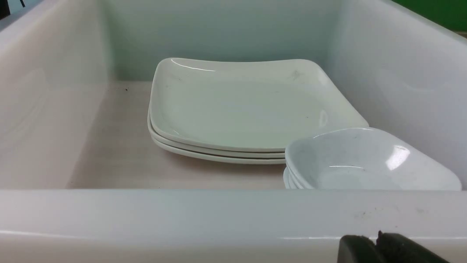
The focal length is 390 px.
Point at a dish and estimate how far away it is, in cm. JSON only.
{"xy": [353, 158], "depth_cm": 37.9}
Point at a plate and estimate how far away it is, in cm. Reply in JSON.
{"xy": [231, 106], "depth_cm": 50.0}
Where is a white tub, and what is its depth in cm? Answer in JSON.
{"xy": [54, 250], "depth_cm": 12.5}
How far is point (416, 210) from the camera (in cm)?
14.8
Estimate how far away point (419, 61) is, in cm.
39.1
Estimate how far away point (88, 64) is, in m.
0.471
